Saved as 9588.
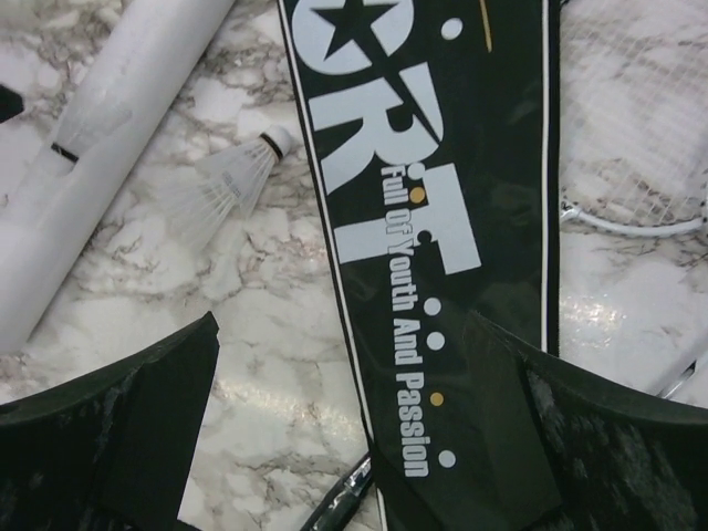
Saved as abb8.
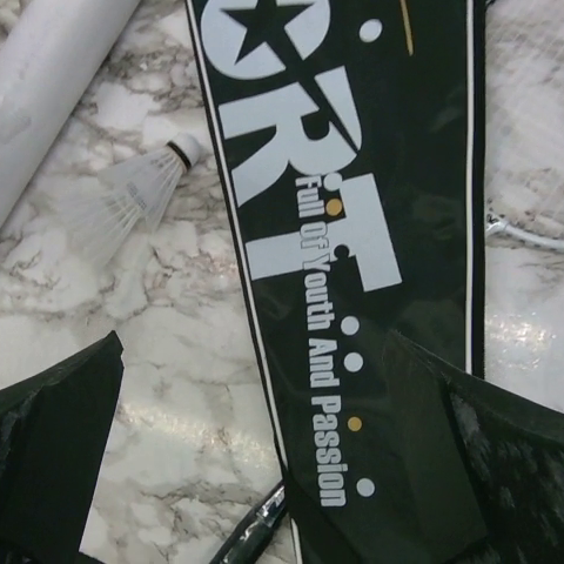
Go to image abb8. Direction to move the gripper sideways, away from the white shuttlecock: right.
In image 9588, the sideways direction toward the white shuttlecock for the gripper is left.
